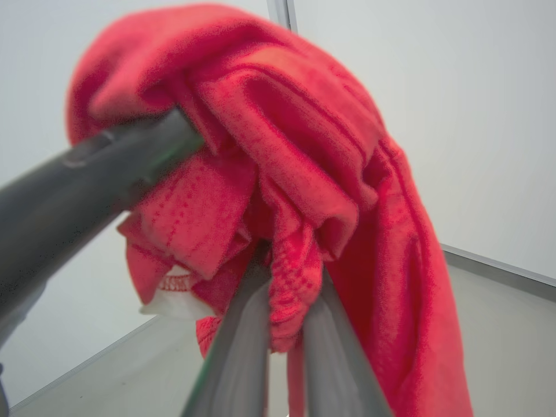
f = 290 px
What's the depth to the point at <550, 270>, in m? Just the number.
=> 0.591
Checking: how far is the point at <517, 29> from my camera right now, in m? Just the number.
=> 0.469
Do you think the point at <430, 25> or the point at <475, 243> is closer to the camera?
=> point at <430, 25>
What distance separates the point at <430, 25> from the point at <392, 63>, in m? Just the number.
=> 0.102
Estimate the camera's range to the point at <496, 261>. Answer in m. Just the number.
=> 0.668
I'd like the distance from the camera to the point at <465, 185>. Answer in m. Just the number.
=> 0.646
